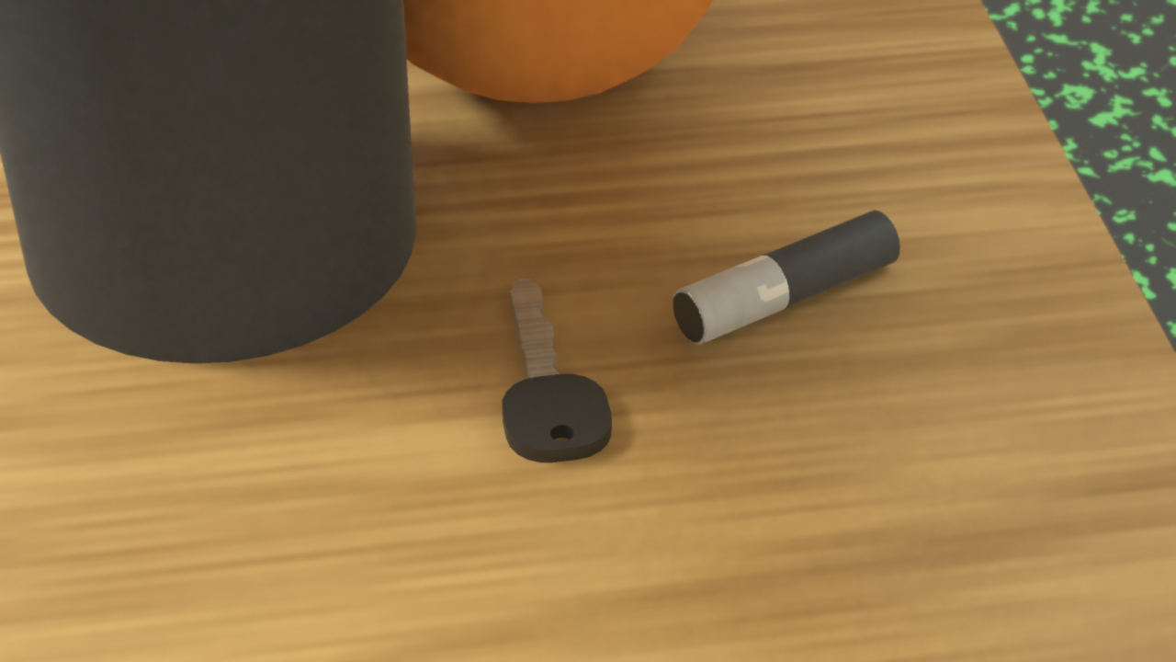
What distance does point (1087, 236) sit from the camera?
390mm

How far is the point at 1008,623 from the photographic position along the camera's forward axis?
1.044 feet

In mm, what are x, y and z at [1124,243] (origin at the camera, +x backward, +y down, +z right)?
(-658, -28, 172)

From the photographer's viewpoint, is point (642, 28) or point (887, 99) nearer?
point (642, 28)

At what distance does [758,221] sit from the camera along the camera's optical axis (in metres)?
0.39

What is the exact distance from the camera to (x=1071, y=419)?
352 mm

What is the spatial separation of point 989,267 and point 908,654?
96 millimetres

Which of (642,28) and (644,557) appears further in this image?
(642,28)

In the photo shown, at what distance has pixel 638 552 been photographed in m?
0.33

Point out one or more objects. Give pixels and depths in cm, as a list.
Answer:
- key [550,394]: 35.1 cm

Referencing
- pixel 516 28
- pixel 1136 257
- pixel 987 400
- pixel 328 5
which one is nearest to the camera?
pixel 328 5

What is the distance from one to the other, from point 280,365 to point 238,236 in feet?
0.09

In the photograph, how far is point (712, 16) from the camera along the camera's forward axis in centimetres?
44.5

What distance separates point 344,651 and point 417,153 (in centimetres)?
12.7

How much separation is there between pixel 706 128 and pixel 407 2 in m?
0.07

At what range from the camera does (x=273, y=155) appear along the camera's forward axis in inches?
13.21

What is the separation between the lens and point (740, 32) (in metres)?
0.44

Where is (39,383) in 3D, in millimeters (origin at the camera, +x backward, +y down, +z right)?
(-356, 9, -95)
